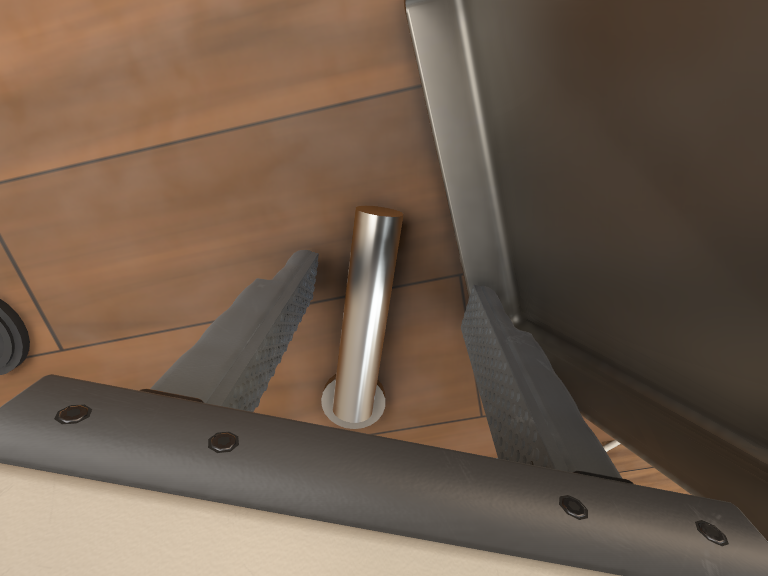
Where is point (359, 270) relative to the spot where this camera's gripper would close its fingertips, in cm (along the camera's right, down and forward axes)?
(-1.5, -1.0, -1.3)

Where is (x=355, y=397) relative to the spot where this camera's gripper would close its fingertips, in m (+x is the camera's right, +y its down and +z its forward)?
(-0.018, 0.054, 0.010)

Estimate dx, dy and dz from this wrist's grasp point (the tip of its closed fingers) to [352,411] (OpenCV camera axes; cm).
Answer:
(-2.0, 6.2, 1.3)

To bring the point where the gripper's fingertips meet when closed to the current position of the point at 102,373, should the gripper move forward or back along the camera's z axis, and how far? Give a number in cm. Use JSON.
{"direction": "forward", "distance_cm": 3.3}

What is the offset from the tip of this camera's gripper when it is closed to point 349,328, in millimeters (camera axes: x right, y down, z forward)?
(-20, 18, -1)

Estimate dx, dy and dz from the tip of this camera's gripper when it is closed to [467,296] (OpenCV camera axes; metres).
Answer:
(0.040, 0.003, 0.014)

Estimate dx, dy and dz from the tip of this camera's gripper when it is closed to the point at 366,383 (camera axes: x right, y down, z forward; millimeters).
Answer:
(-13, 47, 8)

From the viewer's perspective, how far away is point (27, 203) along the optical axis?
0.678 feet

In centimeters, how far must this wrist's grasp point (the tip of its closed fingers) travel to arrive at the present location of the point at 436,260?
2.8

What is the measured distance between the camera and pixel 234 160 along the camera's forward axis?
198 mm

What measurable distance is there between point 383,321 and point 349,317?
0.017 metres

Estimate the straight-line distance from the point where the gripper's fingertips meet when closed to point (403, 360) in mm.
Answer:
48

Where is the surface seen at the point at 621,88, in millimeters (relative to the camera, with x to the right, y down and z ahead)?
(66, -56, 119)

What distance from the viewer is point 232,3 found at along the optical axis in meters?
0.175

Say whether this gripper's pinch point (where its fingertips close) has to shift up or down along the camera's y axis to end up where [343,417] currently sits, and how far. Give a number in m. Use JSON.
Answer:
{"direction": "down", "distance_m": 0.066}

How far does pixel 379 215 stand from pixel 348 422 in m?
0.125

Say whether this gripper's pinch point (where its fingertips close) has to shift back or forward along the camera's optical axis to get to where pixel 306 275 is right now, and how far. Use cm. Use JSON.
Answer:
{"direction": "back", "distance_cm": 3.1}

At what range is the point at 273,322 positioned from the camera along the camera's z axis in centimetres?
13.2

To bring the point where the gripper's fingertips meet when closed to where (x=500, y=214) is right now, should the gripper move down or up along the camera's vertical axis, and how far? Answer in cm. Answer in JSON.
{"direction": "up", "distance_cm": 3.6}
